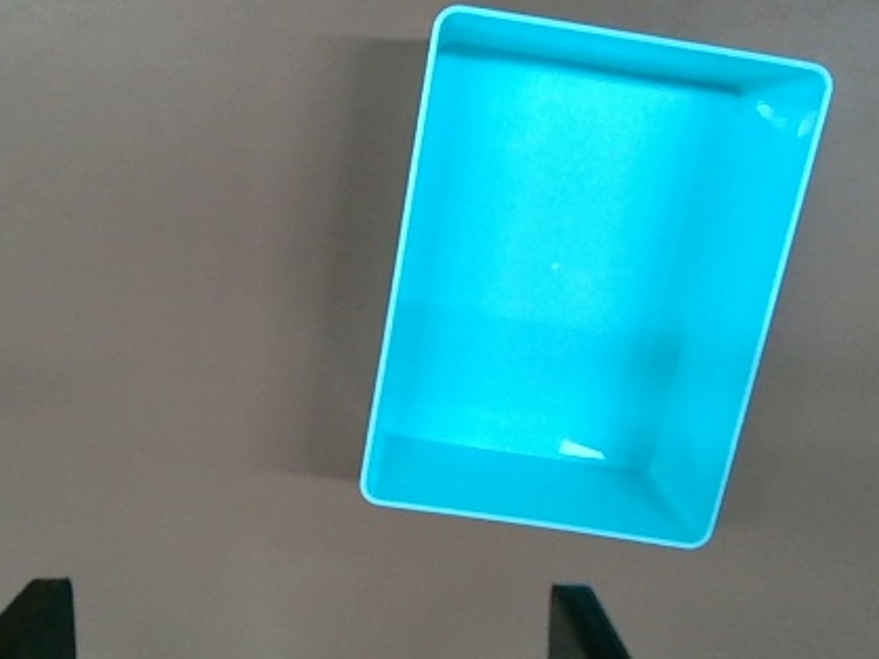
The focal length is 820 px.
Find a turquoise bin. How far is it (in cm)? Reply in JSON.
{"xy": [607, 181], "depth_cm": 59.0}
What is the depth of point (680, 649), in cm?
67.9
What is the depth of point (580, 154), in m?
0.58
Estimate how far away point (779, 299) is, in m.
0.61
